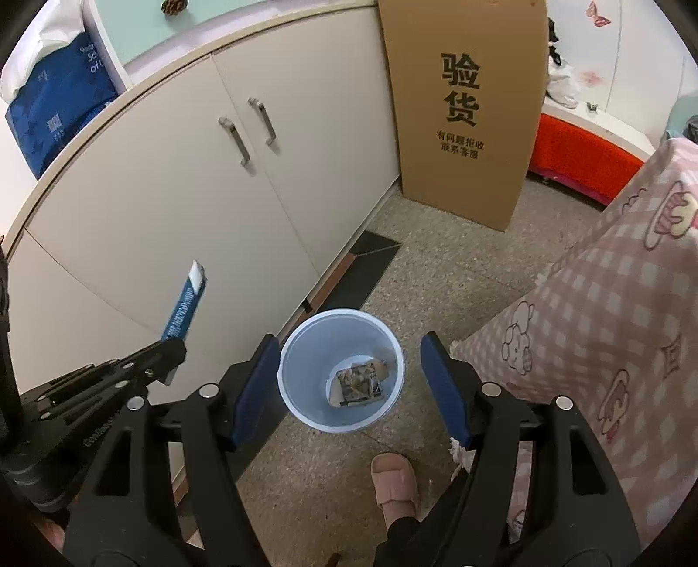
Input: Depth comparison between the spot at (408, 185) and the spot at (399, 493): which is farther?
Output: the spot at (408, 185)
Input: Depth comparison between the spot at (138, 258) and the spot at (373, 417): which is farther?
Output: the spot at (373, 417)
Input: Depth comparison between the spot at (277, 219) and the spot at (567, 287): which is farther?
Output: the spot at (277, 219)
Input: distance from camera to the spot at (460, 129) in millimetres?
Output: 665 millimeters
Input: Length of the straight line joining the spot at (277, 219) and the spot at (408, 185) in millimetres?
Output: 596 millimeters
